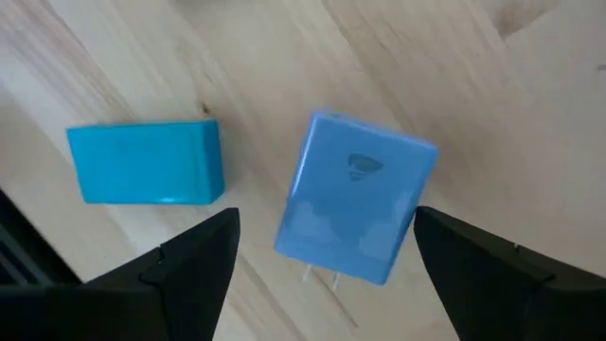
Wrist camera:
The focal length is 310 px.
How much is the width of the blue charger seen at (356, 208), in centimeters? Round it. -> Somewhere near 4 centimeters.
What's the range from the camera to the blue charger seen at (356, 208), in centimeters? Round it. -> The blue charger seen at (356, 208) sits about 10 centimeters away.
